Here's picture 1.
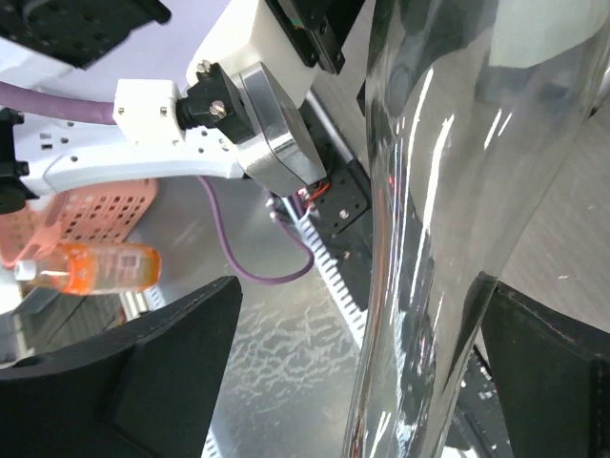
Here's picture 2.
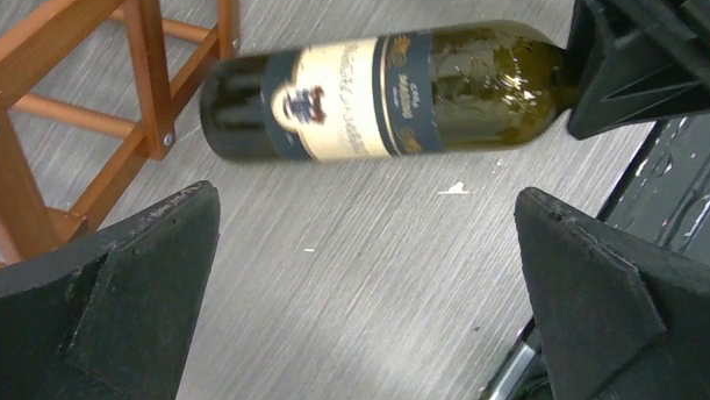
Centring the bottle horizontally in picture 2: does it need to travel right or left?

left

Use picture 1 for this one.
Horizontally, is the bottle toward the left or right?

left

